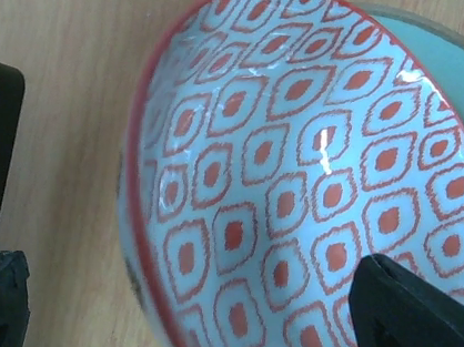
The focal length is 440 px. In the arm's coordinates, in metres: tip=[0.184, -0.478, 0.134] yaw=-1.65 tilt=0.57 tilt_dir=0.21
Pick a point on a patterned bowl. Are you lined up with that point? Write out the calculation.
Patterned bowl: at (312, 140)
Spot straight below the gripper: (233, 213)
Error right in the image ≈ 0.032 m
Error up in the image ≈ 0.033 m
Image right, in the arm's axes = (cos(yaw), sin(yaw)) = (cos(-1.65), sin(-1.65)) = (-0.079, -0.997)
Image up, in the arm's axes = (-sin(yaw), cos(yaw)) = (0.997, -0.079)
Move = error right × image right + error up × image up = 0.032 × (-0.079, -0.997) + 0.033 × (0.997, -0.079) = (0.030, -0.035) m
New position = tip + move = (0.184, -0.478) + (0.030, -0.035) = (0.214, -0.513) m
Length of the move = √(0.030² + (-0.035)²) = 0.046 m
Lined up (within 0.02 m)? 0.046 ≥ 0.02, so no
